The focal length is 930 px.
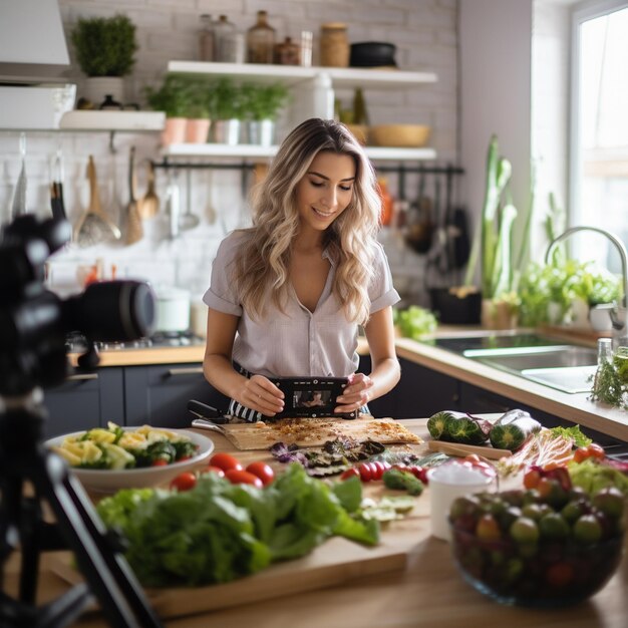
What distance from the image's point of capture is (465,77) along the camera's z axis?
4.81 meters

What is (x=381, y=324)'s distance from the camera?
8.93 feet

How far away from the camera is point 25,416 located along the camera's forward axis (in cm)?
107

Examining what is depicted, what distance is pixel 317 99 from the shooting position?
4.25m

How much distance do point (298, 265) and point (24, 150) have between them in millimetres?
2080

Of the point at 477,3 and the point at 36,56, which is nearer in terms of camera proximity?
the point at 36,56

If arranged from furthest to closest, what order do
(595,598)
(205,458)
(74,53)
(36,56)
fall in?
(74,53) → (36,56) → (205,458) → (595,598)

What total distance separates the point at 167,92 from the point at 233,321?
1959 millimetres

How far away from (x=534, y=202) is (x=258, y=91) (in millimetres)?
1377

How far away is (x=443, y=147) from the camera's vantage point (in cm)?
491

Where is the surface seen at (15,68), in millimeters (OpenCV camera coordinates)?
(-1159, -953, 3631)

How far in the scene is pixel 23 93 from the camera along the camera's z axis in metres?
3.73

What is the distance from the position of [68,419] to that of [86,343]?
2553mm

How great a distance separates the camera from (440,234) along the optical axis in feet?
15.8

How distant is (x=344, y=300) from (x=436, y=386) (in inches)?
44.0

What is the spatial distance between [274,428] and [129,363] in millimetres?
1694

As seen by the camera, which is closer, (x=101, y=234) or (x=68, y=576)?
(x=68, y=576)

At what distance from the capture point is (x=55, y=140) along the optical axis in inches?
168

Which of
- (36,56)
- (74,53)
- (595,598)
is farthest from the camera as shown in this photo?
(74,53)

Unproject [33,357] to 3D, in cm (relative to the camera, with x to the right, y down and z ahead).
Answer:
(-33, 5, 111)

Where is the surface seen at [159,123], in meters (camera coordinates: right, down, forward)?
(-0.67, -0.83, 4.06)

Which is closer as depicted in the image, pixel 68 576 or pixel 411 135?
pixel 68 576

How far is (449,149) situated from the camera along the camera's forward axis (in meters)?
4.93
